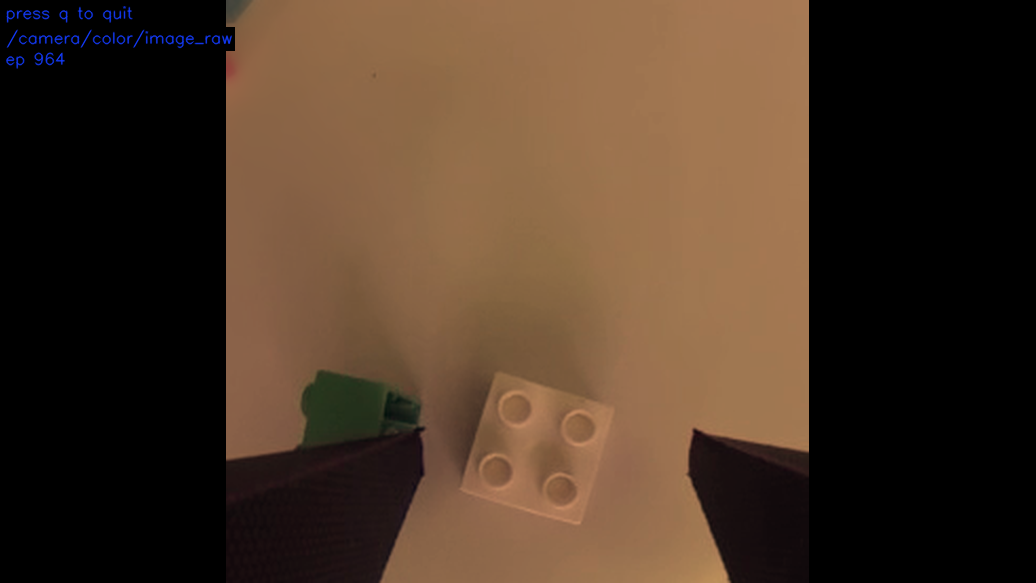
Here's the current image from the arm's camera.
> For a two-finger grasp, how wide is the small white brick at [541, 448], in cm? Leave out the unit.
3.2
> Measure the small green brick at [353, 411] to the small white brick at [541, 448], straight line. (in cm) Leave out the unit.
4.6
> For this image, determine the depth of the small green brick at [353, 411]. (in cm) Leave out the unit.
10.1
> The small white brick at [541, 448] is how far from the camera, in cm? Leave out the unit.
11.5
